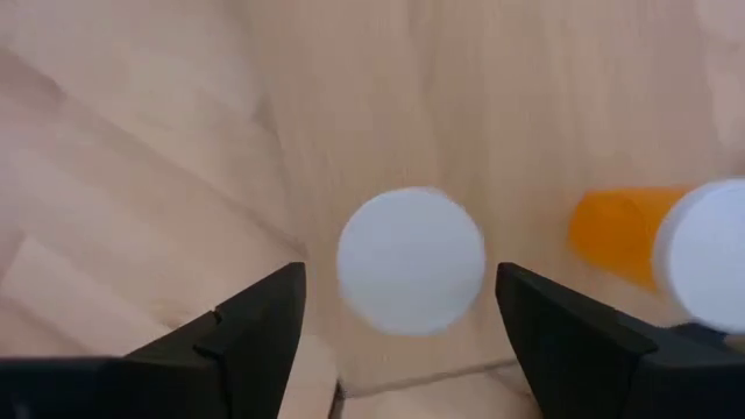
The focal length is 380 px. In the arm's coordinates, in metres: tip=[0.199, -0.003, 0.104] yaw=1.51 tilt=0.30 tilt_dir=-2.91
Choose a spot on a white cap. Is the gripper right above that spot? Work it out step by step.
White cap: at (700, 242)
Going straight down, the gripper lands at: (405, 275)
Offset right in the image: about 0.088 m
Offset up in the image: about 0.009 m
Image right, in the arm's axes = (cos(yaw), sin(yaw)) = (cos(1.51), sin(1.51)) = (0.061, 0.998)
Image up, in the arm's axes = (-sin(yaw), cos(yaw)) = (-0.998, 0.061)
Move = offset right * image right + offset up * image up = 0.088 * (0.061, 0.998) + 0.009 * (-0.998, 0.061) = (-0.004, 0.088) m
New position = tip + move = (0.199, -0.003) + (-0.004, 0.088) = (0.195, 0.085) m
Length of the move = sqrt((-0.004)^2 + 0.088^2) = 0.088 m
Lined up (within 0.02 m)? 0.088 >= 0.02, so no
